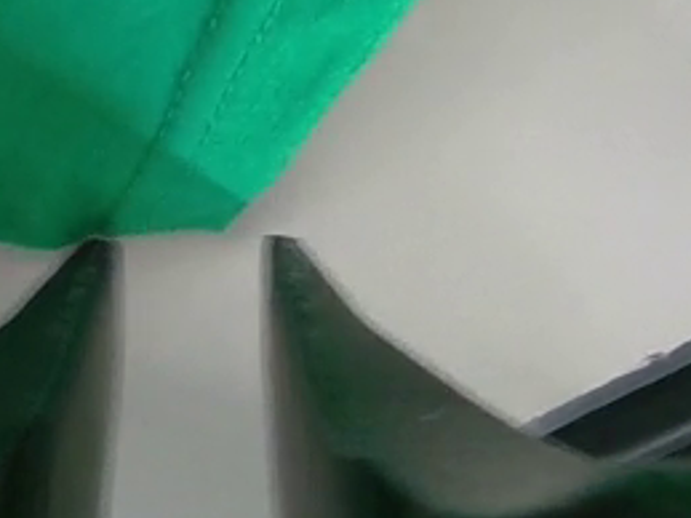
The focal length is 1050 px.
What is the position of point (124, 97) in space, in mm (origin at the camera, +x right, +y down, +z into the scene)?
(-27, -20, 126)

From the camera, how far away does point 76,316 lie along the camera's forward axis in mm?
109

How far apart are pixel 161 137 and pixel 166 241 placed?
0.084ft

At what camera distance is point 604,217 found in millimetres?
183

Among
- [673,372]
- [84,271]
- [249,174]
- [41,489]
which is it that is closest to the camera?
[41,489]

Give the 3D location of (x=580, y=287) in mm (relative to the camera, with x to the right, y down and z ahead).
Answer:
(42, 4, 200)

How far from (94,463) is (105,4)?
52 millimetres

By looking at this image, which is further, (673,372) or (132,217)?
(673,372)

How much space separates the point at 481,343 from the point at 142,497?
0.262ft

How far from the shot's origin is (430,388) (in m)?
0.10

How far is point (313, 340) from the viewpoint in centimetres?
10.5

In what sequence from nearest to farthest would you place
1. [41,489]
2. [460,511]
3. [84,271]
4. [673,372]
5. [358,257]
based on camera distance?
[460,511]
[41,489]
[84,271]
[358,257]
[673,372]

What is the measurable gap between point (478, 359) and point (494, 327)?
0.01 metres

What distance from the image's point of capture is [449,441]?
0.08 meters

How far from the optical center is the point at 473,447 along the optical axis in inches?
3.18

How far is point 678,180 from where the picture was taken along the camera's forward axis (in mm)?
179

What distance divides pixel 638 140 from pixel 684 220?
0.03 m

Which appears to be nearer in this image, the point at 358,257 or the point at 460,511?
the point at 460,511

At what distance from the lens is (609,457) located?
0.858ft

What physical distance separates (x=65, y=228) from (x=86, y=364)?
44mm

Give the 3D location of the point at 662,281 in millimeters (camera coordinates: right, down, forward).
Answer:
(58, 3, 207)

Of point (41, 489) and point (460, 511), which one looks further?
point (41, 489)

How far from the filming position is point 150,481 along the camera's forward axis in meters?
0.22
